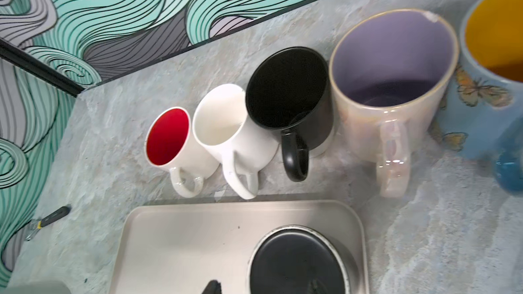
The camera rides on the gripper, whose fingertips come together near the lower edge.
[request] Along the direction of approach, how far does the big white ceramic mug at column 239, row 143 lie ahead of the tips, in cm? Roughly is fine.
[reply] 18 cm
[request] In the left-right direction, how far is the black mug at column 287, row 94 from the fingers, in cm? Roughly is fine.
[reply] right: 4 cm
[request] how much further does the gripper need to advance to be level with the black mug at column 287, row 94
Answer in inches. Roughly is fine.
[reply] 9 in
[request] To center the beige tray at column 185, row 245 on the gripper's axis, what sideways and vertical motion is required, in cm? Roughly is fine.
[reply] left: 11 cm, then down: 16 cm
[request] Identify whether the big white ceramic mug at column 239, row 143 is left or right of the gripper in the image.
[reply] left
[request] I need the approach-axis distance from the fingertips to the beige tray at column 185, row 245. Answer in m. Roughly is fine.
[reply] 0.19 m
